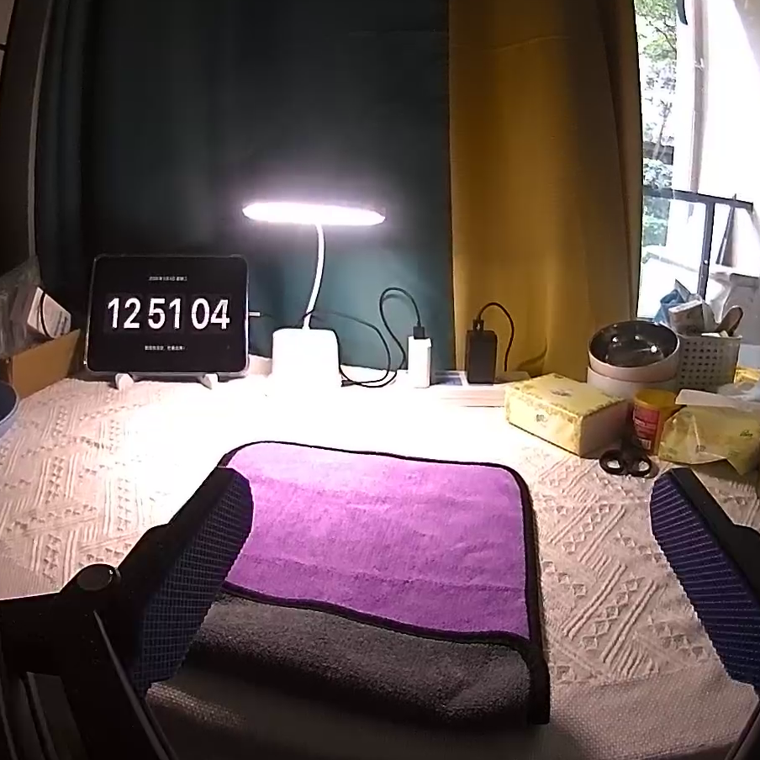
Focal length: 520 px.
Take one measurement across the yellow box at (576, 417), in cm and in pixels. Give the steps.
True span ≈ 15.2 cm
Edge pixels: (507, 387), (622, 437)
Apparent span = sqrt((622 - 507)^2 + (437 - 387)^2) = 125 px
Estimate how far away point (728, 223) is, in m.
2.350
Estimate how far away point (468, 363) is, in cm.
70.1
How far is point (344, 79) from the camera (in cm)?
65.2
